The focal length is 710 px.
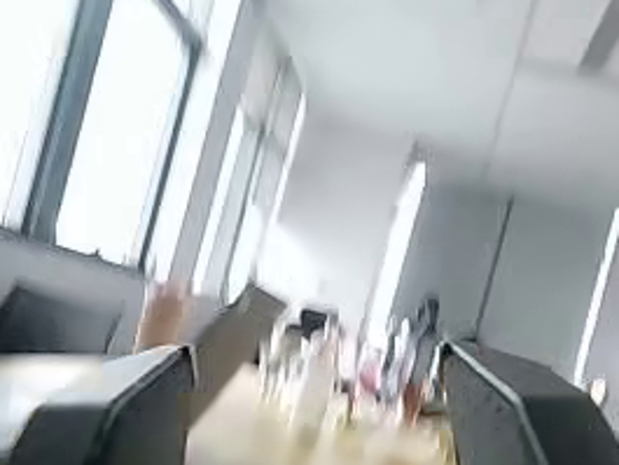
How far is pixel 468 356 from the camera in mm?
89

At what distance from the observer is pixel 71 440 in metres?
0.07

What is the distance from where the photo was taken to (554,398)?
7.2 cm

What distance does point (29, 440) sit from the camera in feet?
0.22

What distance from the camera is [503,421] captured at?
2.85 inches

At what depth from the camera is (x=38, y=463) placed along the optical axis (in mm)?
63
